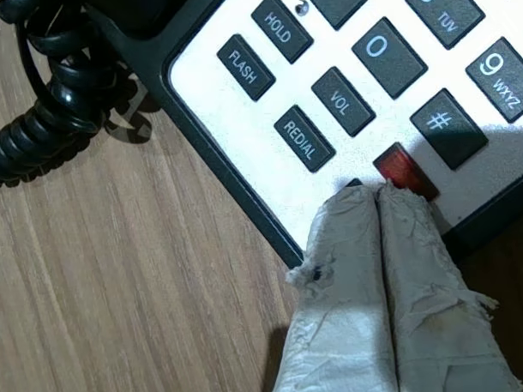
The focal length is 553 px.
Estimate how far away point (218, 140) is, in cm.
13.6
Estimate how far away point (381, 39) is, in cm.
11.8
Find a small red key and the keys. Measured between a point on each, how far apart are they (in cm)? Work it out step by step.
Small red key: pixel (407, 169), depth ~ 12.3 cm
Keys: pixel (446, 8), depth ~ 11.3 cm
Gap in the image plane ~ 3.3 cm
Depth gap = 12.3 - 11.3 = 1.0 cm
Distance = sqrt(gap in the image plane**2 + depth gap**2) = sqrt(3.3**2 + 1.0**2) = 3.4 cm
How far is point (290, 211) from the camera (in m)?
0.134
